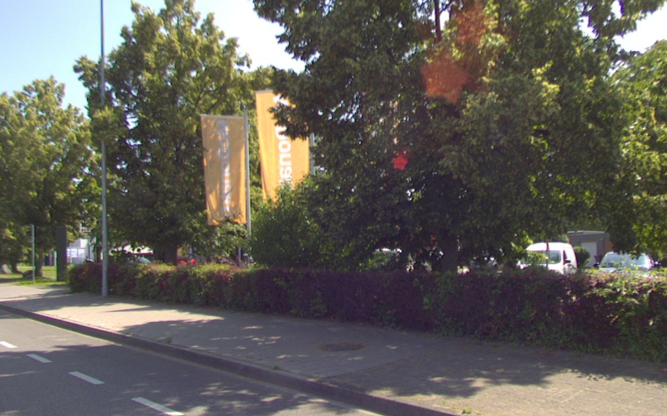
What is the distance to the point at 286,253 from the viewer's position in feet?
47.5

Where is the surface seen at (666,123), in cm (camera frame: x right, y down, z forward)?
(567, -139, 1015)

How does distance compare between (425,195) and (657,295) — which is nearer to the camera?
(657,295)

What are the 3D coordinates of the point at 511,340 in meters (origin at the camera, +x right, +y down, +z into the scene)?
(2.45, 1.77, 8.08)

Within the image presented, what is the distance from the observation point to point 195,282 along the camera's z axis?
586 inches

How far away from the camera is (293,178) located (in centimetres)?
1753

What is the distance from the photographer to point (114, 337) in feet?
35.0

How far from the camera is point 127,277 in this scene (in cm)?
1793

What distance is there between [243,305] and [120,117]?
905cm

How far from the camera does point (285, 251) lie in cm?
1435

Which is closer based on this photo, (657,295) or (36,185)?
(657,295)

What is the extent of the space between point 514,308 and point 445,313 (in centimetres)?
120

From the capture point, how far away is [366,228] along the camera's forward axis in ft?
36.1

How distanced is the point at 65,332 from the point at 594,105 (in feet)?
34.4

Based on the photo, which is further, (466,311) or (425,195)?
(425,195)

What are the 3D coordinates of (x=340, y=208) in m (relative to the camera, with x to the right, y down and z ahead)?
(0.15, 0.02, 11.04)

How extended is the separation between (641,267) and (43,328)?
36.7 ft

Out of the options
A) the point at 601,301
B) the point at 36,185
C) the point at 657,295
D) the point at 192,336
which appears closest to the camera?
the point at 657,295

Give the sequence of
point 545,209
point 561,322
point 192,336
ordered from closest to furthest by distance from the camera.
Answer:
point 561,322
point 545,209
point 192,336

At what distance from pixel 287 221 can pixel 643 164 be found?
27.3 feet

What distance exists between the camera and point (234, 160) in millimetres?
20189

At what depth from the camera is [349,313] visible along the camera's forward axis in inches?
414

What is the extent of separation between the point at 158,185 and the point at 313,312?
39.4 ft
